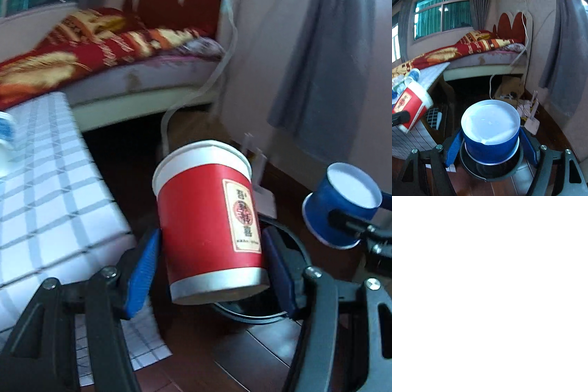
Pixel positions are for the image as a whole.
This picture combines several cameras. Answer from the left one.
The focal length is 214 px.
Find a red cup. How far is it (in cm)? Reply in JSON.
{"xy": [209, 231], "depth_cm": 9.7}
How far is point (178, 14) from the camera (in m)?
0.92
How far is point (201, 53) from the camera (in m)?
0.77
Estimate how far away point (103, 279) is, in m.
0.07
